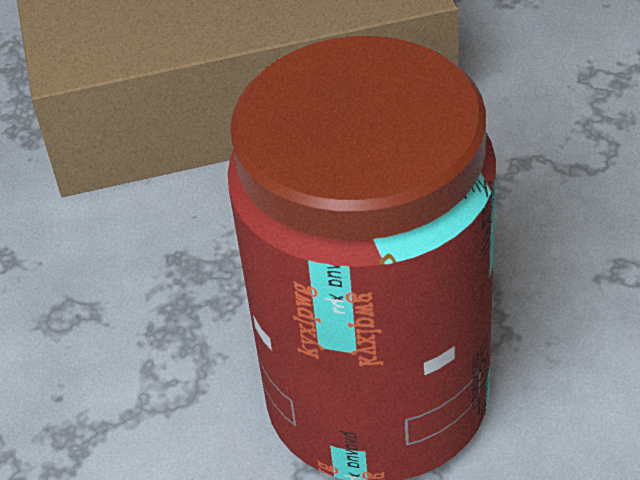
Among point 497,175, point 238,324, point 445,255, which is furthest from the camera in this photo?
point 497,175

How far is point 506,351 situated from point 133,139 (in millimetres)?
167

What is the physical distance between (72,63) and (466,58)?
17.0 cm

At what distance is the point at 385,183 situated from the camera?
352 mm

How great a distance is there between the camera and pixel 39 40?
1.732 feet

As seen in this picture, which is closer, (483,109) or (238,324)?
(483,109)

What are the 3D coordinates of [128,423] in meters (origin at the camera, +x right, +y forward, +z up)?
(-0.066, 0.469, -0.063)

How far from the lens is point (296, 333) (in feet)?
1.285

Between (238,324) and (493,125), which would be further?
(493,125)

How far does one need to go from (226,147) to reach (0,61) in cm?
12.7

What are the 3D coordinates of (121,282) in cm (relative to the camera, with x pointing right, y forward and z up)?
(-7.4, 51.2, -1.6)

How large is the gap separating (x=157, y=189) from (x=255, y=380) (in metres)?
0.105

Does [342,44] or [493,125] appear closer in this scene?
[342,44]

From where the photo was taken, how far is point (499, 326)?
485 millimetres

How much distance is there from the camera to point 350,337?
38.3 cm

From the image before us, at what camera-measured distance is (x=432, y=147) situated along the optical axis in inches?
14.18

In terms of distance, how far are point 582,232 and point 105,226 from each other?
0.601 ft

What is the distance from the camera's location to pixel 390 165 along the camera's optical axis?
0.357 metres

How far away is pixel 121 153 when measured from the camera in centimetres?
53.5

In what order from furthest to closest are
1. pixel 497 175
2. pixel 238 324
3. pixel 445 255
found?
pixel 497 175 → pixel 238 324 → pixel 445 255

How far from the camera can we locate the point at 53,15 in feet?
1.765

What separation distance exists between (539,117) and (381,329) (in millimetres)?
204

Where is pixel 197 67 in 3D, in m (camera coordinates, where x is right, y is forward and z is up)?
(-0.046, 0.513, 0.065)
